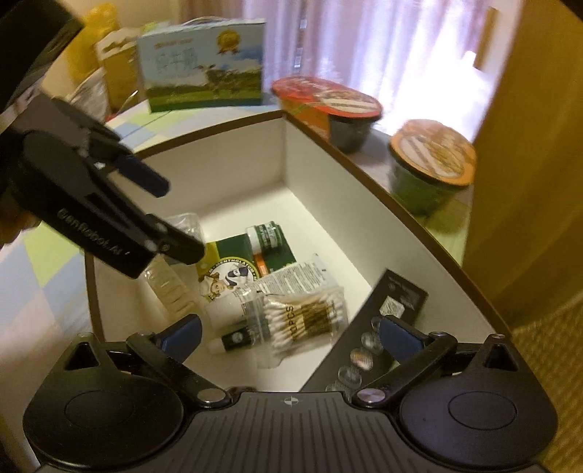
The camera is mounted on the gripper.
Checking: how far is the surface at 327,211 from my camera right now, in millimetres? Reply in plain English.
The distance between the lens and the surface at 327,211 is 317 mm.
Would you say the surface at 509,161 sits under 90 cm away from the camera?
yes
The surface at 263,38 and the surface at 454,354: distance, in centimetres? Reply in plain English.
Straight-line distance, the surface at 263,38 to the surface at 454,354: 57.8 cm.
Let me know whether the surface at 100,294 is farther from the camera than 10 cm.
yes
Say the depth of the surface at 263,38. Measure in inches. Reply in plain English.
Seen from the camera, the surface at 263,38 lies at a depth of 16.3 in.
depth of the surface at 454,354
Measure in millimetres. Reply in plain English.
The distance from the camera to the surface at 454,354 is 74 mm.
